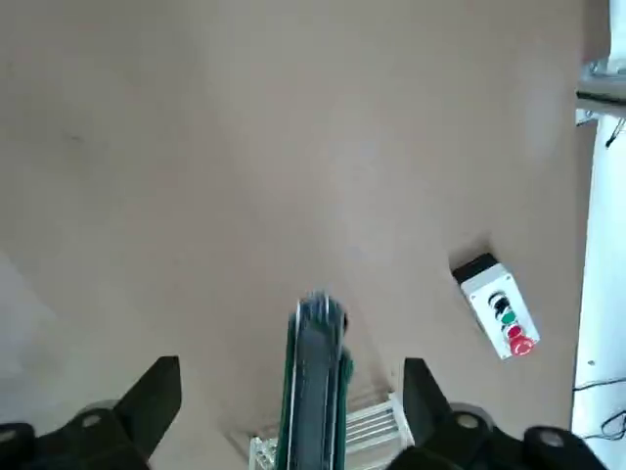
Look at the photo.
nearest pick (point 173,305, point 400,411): Point 173,305
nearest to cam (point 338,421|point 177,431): Point 338,421
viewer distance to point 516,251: 24 inches
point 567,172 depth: 22 inches
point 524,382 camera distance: 31 inches
